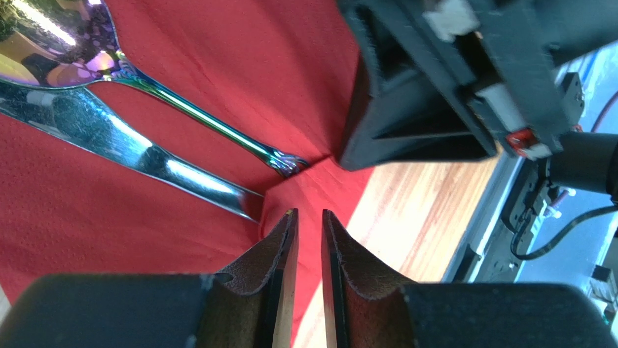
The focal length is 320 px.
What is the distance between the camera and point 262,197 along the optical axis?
16.5 cm

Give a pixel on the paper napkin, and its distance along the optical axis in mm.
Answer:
[236, 63], 144 mm

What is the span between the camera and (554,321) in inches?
1.18

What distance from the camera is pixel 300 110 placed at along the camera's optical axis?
0.169 meters

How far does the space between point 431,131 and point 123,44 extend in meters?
0.126

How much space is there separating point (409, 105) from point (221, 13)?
0.290 ft

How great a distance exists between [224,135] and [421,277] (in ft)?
0.703

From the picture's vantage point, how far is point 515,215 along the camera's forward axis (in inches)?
13.67

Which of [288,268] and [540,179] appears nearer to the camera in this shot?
[288,268]

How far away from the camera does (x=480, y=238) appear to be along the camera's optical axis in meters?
0.330

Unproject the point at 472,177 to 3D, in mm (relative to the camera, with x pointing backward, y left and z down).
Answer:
(-294, -151, 4)

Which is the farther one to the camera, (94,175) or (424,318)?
(94,175)

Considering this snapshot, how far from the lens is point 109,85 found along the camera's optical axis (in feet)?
0.390

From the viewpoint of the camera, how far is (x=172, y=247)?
0.469 ft

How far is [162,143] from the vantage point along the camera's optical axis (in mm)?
133

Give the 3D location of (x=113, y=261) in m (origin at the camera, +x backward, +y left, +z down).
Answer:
(-0.130, 0.080, 0.036)

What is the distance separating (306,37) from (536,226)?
0.390m

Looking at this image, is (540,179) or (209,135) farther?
(540,179)
